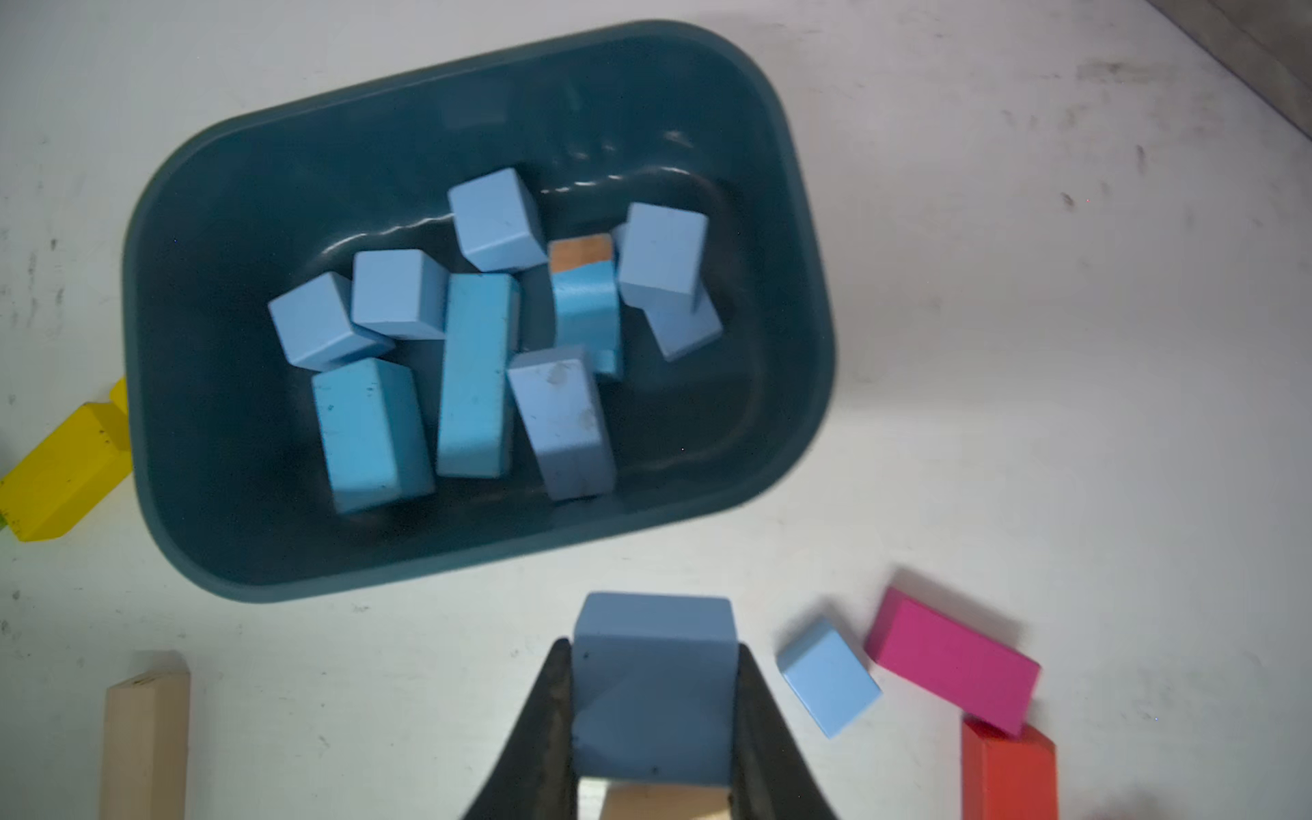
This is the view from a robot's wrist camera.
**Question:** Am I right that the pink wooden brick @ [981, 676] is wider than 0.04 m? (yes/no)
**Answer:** no

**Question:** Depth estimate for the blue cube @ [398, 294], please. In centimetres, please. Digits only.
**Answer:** 20

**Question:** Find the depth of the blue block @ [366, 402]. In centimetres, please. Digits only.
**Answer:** 19

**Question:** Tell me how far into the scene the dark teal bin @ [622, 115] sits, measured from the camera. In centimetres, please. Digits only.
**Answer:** 20

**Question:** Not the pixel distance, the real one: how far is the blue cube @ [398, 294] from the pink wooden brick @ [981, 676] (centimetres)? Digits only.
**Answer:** 28

